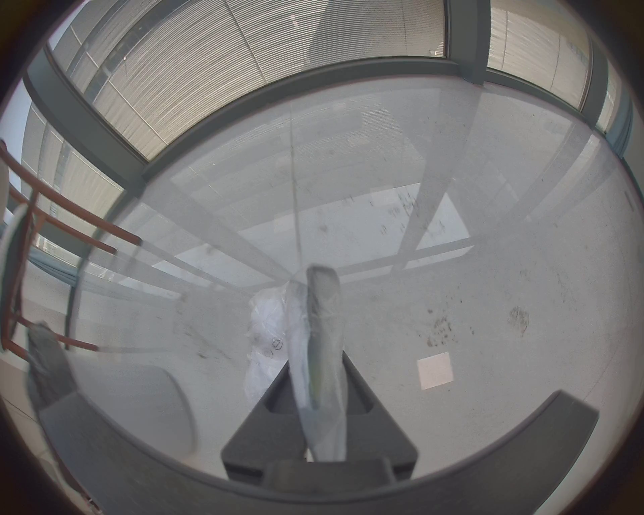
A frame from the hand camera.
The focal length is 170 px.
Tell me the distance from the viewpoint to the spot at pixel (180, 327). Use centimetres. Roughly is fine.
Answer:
26 centimetres.
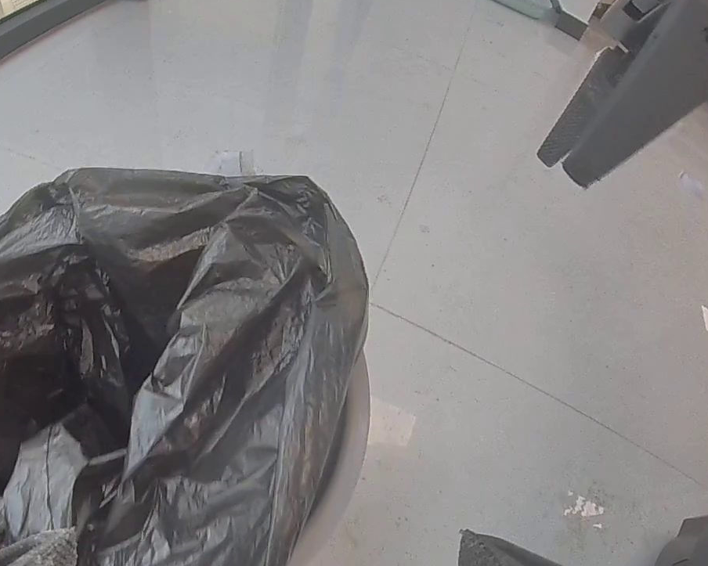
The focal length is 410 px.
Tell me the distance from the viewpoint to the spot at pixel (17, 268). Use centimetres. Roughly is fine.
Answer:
17 centimetres.
